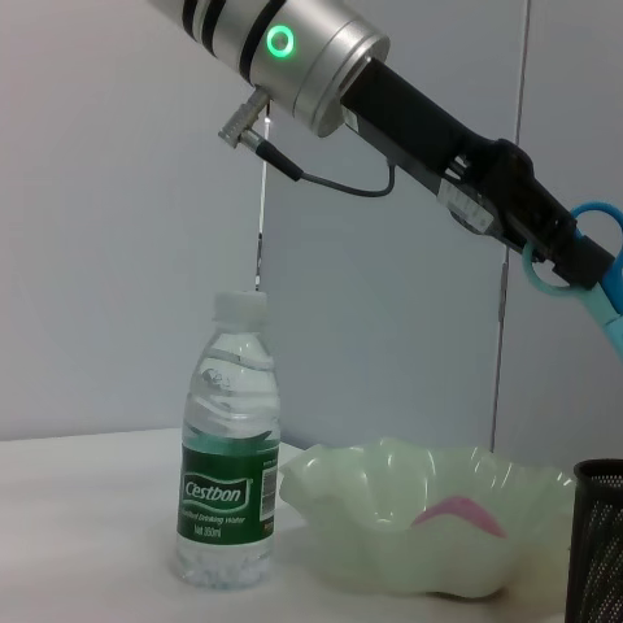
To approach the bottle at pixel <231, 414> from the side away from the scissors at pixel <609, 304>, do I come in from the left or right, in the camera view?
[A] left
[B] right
[A]
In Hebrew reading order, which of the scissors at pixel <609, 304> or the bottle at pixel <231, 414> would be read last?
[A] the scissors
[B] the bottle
[B]
